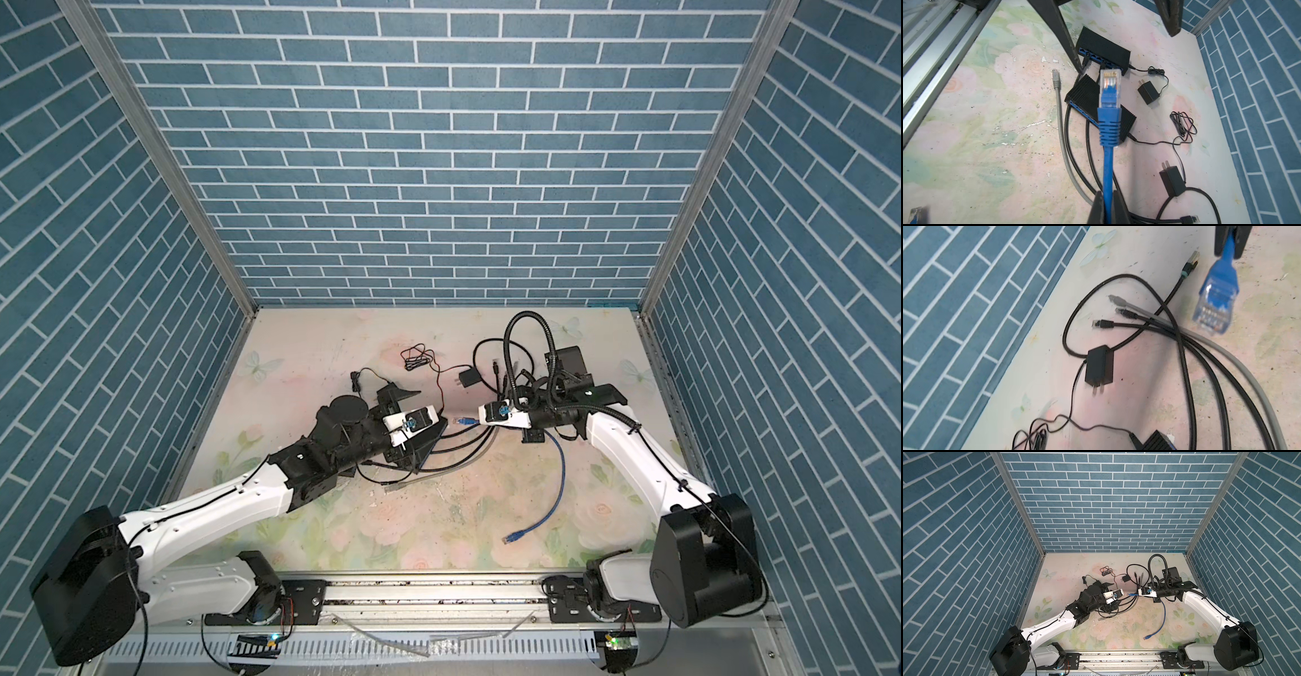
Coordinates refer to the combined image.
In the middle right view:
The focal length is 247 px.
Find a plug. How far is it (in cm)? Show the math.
Position in the image: (1217, 296)
Endpoints: (1206, 276), (1238, 285)
Apparent size = √((1238 − 1206)² + (285 − 276)²) = 33 px
Physical size ≈ 1.3 cm
Distance from the camera = focal length × physical size / apparent size = 247 × 1.3 / 33 = 9.7 cm
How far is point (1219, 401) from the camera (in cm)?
26.8
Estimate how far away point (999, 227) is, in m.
0.54
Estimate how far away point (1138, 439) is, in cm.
29.8
